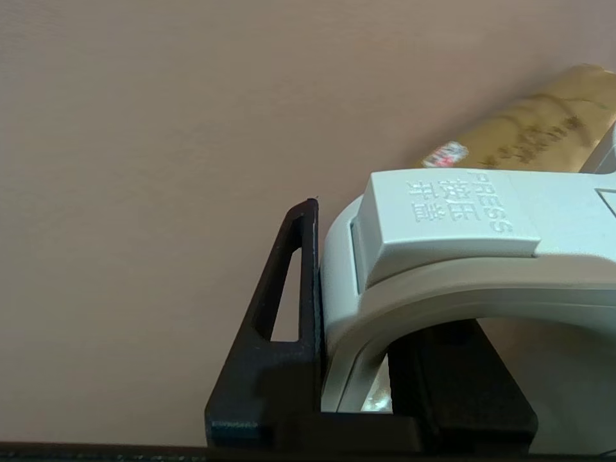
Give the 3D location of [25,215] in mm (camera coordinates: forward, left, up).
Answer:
(272, 181, 10)

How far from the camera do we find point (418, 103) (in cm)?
29.3

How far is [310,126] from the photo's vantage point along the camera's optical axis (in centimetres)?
28.3

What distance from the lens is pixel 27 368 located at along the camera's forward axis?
1.215 feet

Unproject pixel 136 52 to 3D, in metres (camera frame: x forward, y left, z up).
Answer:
(0.225, 0.090, 0.094)

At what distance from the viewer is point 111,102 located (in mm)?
239

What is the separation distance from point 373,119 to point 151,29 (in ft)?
0.485

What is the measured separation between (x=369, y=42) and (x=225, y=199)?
142mm

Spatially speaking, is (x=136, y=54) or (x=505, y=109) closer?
(x=136, y=54)

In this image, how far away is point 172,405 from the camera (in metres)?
0.468

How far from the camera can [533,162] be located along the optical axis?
0.242 m

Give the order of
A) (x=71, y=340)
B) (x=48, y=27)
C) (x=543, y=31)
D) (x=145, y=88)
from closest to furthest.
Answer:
1. (x=48, y=27)
2. (x=145, y=88)
3. (x=543, y=31)
4. (x=71, y=340)

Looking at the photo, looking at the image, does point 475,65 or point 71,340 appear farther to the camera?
point 71,340

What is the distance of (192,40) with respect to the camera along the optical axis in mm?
228

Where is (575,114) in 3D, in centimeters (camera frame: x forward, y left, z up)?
(24.5, -15.8, 6.9)

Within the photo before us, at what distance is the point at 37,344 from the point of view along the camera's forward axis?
13.93 inches

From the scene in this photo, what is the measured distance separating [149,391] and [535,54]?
46.1cm

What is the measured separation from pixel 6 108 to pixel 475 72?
11.27 inches

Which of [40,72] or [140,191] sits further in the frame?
[140,191]

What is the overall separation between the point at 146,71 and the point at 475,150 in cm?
20.1

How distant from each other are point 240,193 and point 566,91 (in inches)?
8.76

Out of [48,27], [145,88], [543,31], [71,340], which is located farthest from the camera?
[71,340]

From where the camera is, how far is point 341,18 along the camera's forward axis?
0.241 metres
